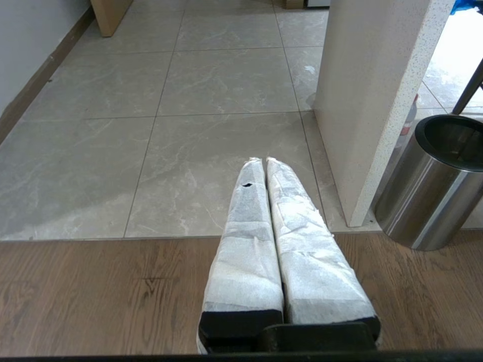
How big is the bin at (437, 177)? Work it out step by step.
Real span ≈ 36.9 cm
Endpoints: (391, 237), (480, 122)
Apparent span = √((480 − 391)² + (237 − 122)²) = 145 px
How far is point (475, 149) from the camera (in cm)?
81.1
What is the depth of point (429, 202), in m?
0.797
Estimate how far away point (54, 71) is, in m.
1.690
